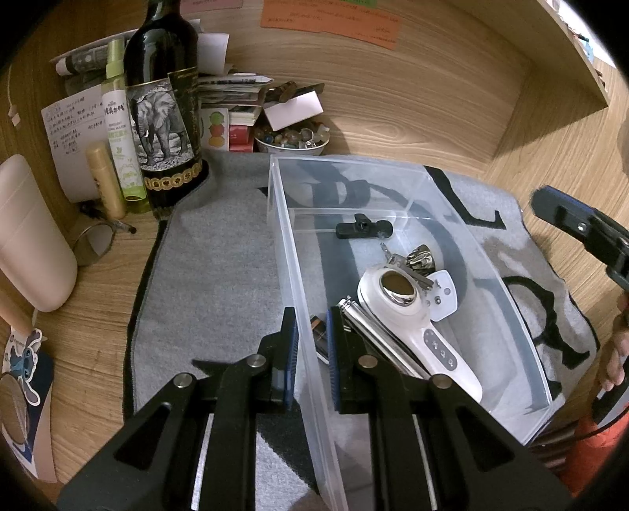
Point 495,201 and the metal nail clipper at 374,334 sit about 410 millimetres from each other.
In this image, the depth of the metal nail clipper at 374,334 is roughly 165 millimetres.
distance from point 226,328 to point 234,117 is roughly 224 millimetres
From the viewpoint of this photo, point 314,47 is 255 millimetres away.
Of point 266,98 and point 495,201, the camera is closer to point 266,98.
